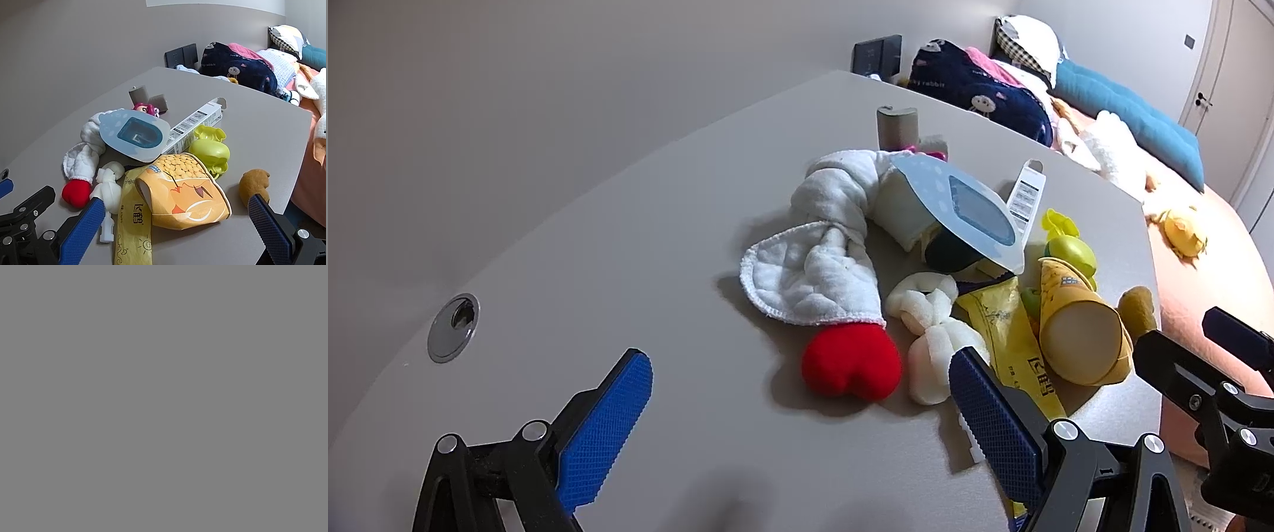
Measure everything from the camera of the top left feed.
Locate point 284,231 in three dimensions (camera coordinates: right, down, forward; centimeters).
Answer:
(5.7, 4.6, 5.7)

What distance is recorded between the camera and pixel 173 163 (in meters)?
0.18

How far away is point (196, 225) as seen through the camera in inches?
5.49

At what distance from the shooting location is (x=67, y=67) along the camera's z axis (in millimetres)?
369

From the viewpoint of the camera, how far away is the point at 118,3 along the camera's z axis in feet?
1.24

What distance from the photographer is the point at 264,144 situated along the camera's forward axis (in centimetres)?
23.7

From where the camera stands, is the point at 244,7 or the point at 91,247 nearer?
the point at 91,247

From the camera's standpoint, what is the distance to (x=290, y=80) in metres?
0.74

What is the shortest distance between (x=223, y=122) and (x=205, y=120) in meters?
0.05

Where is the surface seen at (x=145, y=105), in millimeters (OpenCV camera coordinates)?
(-30, -47, 303)

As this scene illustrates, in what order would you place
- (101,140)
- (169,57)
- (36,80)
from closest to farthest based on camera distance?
(101,140), (36,80), (169,57)

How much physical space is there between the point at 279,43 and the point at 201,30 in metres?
1.22

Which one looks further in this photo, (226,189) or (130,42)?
(130,42)

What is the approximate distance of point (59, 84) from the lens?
371 mm

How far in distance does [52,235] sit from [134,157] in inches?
5.96

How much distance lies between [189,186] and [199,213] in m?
0.03

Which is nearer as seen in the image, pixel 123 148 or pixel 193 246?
pixel 193 246

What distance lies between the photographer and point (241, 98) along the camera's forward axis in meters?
0.34

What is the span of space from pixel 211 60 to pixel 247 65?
14.0 cm

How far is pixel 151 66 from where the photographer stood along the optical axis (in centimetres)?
56.3

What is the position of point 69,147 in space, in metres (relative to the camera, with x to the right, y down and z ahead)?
(-0.189, 0.026, 0.314)

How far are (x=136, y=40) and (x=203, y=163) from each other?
0.43 metres

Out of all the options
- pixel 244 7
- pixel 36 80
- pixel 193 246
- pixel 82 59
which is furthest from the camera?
pixel 244 7
